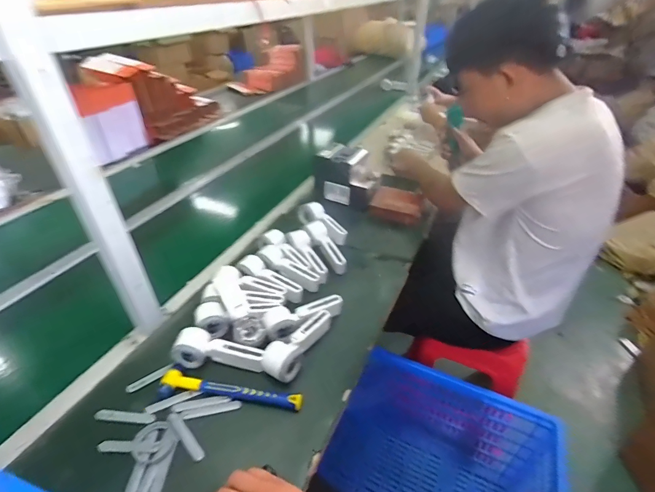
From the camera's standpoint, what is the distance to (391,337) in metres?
1.541

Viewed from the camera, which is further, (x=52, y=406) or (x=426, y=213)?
(x=426, y=213)

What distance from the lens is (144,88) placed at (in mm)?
1436

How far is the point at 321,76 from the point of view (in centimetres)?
235.7

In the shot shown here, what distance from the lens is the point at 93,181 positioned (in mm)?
533

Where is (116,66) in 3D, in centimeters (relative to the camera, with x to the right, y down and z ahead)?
(-78.8, -67.1, 135.0)

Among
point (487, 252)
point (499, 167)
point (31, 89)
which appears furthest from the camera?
point (487, 252)

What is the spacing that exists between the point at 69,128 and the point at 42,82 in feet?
0.197

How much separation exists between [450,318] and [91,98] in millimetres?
1522

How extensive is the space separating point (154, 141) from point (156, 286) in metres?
1.095

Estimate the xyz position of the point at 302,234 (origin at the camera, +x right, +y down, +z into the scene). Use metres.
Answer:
(-0.063, -0.028, 0.898)

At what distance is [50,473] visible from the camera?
523 millimetres

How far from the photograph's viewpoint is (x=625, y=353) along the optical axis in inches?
60.87

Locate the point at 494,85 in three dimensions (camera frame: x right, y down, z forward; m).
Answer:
(0.405, -0.389, 0.876)

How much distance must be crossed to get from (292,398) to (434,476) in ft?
2.694

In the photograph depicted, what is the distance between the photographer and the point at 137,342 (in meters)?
0.699

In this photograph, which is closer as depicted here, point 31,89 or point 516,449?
point 31,89

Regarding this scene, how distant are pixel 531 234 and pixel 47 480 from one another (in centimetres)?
98.7

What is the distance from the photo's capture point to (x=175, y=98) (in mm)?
1588

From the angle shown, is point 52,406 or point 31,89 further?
point 52,406

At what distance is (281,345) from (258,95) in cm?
198.2

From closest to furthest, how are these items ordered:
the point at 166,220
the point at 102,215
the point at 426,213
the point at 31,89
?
the point at 31,89 < the point at 102,215 < the point at 426,213 < the point at 166,220

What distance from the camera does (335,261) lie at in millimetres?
884
